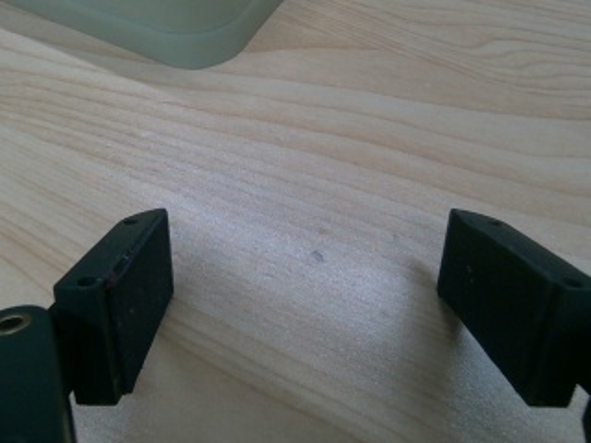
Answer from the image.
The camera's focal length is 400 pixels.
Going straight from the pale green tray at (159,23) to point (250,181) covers 6.2 cm.
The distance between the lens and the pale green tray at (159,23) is 12.8 cm.
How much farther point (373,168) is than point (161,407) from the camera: 3.5 cm.
